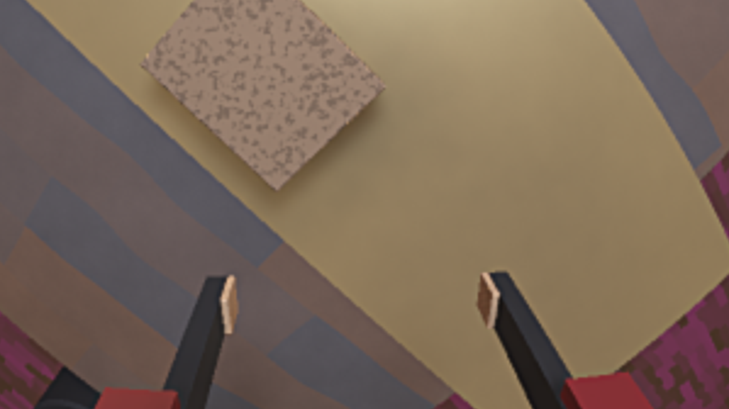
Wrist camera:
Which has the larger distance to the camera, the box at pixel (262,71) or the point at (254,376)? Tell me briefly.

That would be the point at (254,376).

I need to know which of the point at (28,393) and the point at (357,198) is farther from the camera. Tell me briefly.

The farther one is the point at (28,393).

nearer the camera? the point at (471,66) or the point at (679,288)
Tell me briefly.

The point at (471,66) is the nearer one.

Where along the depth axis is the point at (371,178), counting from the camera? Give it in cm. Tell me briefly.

28.0 cm.

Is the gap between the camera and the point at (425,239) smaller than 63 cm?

Yes

